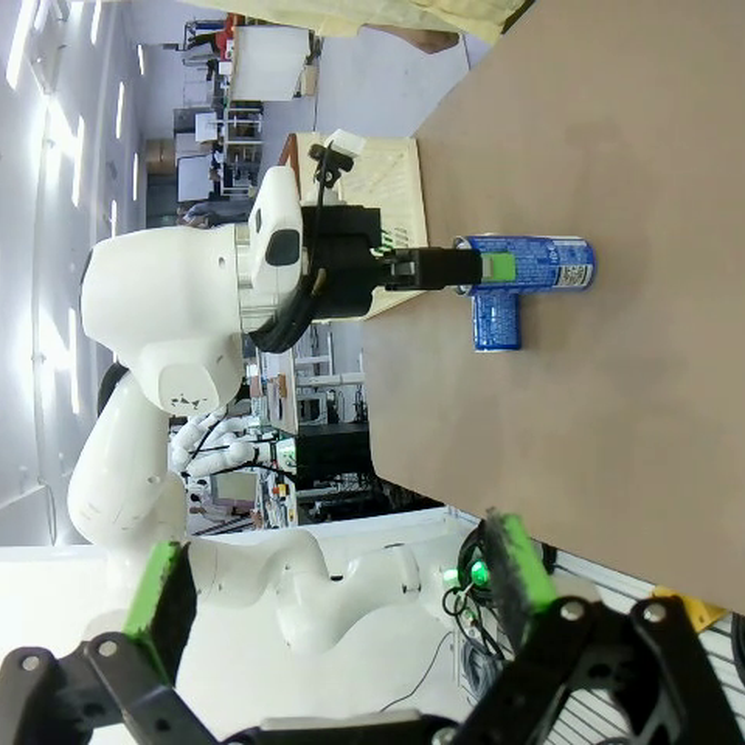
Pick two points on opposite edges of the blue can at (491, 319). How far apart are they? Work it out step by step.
Real size ≈ 5.1 cm
Edges: (474, 320), (519, 318)
Size in the image = √((519 - 474)² + (320 - 318)²) = 45 px
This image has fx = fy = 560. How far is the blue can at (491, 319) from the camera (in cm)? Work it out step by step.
Depth = focal length · real size / size in the image = 560 · 5.1 / 45 = 63.5 cm
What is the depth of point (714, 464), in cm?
36.0
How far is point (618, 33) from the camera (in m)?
0.389
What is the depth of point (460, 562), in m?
0.964
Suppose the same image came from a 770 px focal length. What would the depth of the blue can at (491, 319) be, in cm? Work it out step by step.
Depth = focal length · real size / size in the image = 770 · 5.1 / 45 = 87.3 cm
